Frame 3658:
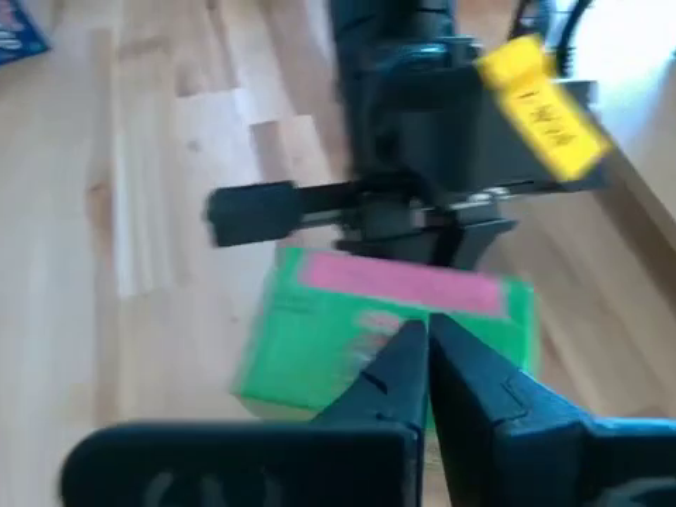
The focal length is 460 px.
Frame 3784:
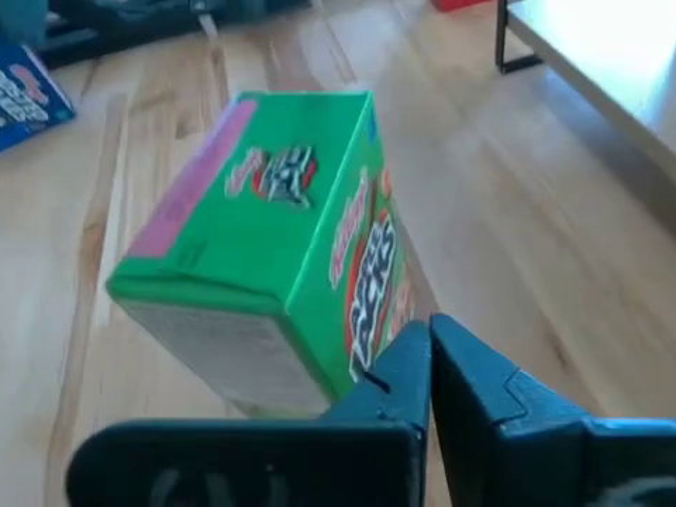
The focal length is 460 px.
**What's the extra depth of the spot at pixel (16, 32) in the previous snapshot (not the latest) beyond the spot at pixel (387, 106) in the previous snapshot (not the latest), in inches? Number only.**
7.2

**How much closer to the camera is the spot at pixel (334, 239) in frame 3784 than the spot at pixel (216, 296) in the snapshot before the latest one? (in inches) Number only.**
5.9

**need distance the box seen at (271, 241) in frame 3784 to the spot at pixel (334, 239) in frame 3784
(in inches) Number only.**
0.6

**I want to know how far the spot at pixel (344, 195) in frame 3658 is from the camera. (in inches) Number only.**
7.6

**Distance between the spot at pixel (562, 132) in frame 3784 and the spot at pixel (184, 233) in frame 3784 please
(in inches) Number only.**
9.8

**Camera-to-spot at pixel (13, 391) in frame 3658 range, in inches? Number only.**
9.2

